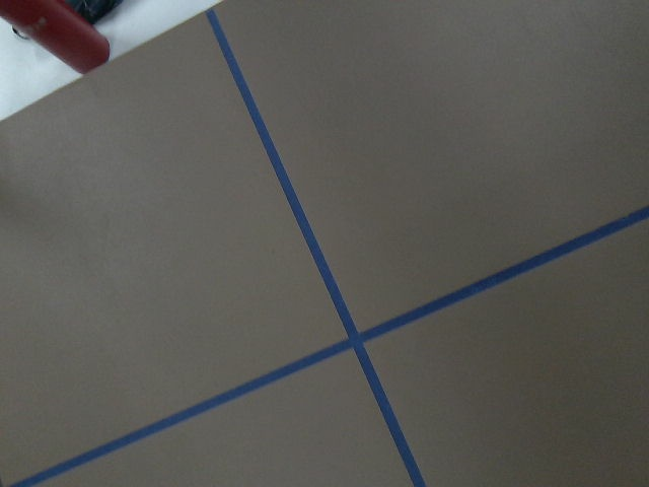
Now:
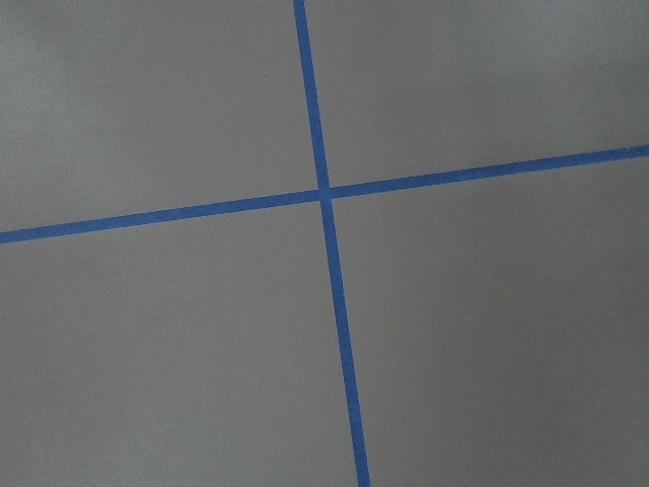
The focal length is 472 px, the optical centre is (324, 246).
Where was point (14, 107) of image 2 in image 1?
[81, 336]
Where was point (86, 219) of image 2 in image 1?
[162, 417]
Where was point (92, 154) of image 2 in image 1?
[152, 359]
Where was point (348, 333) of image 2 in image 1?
[414, 465]
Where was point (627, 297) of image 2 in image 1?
out of view
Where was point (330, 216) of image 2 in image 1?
[366, 359]
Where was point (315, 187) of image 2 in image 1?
[345, 336]
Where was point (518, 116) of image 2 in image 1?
[511, 217]
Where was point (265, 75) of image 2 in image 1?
[274, 249]
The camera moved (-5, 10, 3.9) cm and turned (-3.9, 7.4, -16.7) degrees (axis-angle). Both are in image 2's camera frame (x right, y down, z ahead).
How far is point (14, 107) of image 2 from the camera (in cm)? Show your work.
Same point in image 1: (81, 336)
Lens distortion: small
Corrected for the turn = (81, 336) rotated by (3.9, -7.4, 16.7) degrees = (-12, 221)
Parallax in y = 221 - 107 = 114 px
Pixels from centre = 221 - 246 = -25 px
Depth = (focal length * move down - pixels from centre * move ahead) / parallax = (472 * 10 - (-25) * 3.9) / 114 = (4720 - (-97.5)) / 114 = 4817.5 / 114 = 42.3 cm
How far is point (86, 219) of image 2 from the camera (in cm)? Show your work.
Same point in image 1: (162, 417)
Lens distortion: small
Corrected for the turn = (162, 417) rotated by (3.9, -7.4, 16.7) degrees = (54, 327)
Parallax in y = 327 - 219 = 108 px
Pixels from centre = 327 - 246 = 81 px
Depth = (focal length * move down - pixels from centre * move ahead) / parallax = (472 * 10 - 81 * 3.9) / 108 = (4720 - 315.9) / 108 = 4404.1 / 108 = 40.8 cm
